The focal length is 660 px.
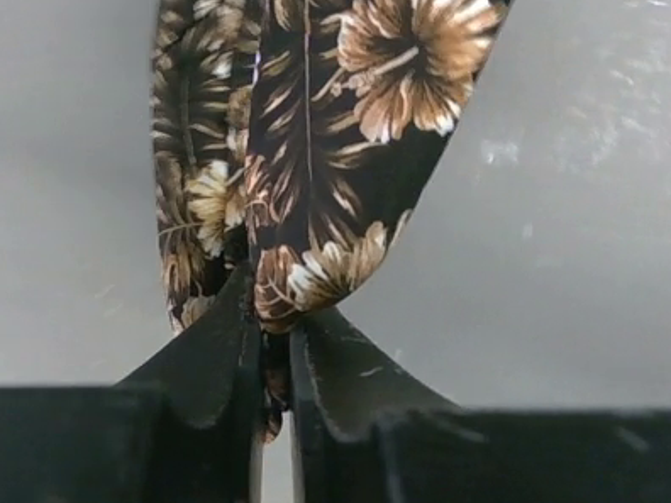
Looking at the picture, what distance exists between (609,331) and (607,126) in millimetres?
63

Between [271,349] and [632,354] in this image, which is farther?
[632,354]

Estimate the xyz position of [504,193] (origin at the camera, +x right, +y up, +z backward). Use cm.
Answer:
(4.2, 1.5, -16.9)

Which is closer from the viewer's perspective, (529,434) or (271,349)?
(529,434)

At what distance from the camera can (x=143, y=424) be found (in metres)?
0.040

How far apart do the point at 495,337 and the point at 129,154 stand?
119 millimetres

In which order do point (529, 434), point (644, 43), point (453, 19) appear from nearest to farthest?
point (529, 434), point (453, 19), point (644, 43)

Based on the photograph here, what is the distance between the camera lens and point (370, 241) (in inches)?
4.35

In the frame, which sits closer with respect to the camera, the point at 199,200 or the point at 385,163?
the point at 385,163

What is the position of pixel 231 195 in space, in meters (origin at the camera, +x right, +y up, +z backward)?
(-0.022, 0.012, -0.140)

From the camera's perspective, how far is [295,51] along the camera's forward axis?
0.366 ft

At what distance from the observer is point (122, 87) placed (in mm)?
171

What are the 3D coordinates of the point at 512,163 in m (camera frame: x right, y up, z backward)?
(0.043, 0.022, -0.163)

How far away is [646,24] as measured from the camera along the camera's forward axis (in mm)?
137

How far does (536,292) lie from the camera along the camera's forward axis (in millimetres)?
187

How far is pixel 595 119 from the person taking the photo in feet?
0.499

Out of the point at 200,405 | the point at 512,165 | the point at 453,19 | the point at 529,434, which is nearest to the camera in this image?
the point at 529,434

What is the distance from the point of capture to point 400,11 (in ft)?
0.332

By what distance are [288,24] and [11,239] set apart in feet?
0.499

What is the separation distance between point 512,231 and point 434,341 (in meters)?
0.047

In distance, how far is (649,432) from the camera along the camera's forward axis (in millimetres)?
35
